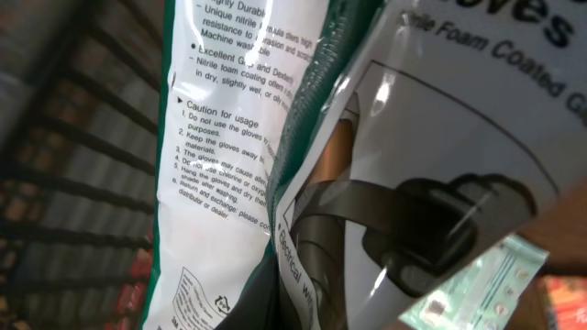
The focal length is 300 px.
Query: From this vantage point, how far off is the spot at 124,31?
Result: The spot at 124,31 is at a depth of 23.2 centimetres.
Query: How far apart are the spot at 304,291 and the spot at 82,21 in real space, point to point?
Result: A straight line from the spot at 304,291 to the spot at 82,21 would be 23.8 centimetres long.
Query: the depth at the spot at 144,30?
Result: From the viewpoint of this photo, the spot at 144,30 is 24.7 centimetres away.
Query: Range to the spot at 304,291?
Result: The depth at the spot at 304,291 is 6.7 centimetres.
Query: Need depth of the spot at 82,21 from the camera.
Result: The camera is separated from the spot at 82,21 by 20.3 centimetres.
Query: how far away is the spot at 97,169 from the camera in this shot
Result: The spot at 97,169 lies at roughly 23.9 centimetres from the camera.
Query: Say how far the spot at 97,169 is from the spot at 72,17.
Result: The spot at 72,17 lies at a distance from the spot at 97,169 of about 11.1 centimetres.
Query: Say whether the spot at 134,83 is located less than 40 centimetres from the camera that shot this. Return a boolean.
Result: True
